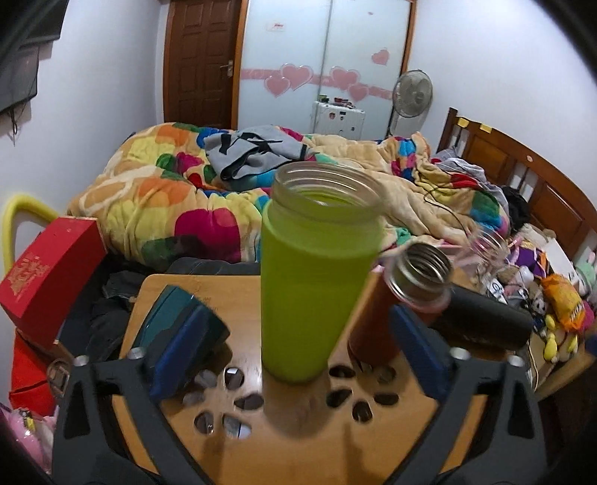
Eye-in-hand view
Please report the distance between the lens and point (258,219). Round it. 45 centimetres
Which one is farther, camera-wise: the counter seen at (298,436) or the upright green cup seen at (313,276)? The counter
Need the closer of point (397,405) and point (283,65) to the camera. Point (397,405)
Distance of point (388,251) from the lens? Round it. 53 centimetres
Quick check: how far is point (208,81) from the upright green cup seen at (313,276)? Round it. 275 centimetres
